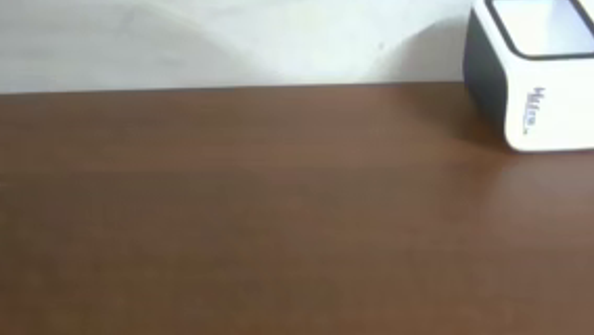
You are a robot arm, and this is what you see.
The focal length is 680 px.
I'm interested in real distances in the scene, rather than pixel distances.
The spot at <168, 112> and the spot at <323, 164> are 0.15 m apart.
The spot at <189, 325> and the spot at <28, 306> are 0.09 m apart.
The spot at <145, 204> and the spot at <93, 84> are 0.22 m apart.
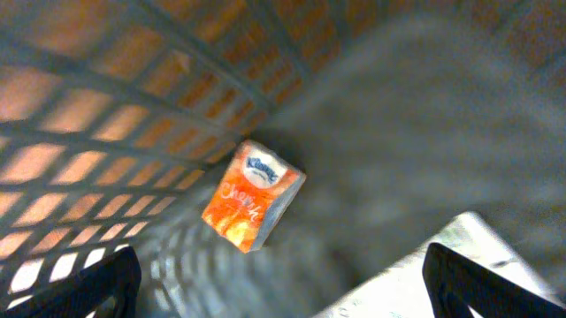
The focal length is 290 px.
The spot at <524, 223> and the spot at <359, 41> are 0.17 m apart.
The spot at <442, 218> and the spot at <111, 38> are 0.22 m apart.
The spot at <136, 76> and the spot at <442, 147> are 0.20 m apart.
